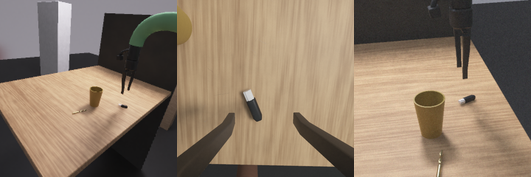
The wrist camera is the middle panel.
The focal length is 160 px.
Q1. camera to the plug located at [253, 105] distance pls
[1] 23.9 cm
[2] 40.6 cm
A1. 1

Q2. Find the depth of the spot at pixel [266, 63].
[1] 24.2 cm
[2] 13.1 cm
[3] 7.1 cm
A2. 1

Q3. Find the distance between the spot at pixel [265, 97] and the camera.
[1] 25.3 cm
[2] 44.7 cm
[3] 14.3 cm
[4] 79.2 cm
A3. 1

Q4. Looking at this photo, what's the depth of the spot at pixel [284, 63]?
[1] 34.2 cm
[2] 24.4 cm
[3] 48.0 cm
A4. 2

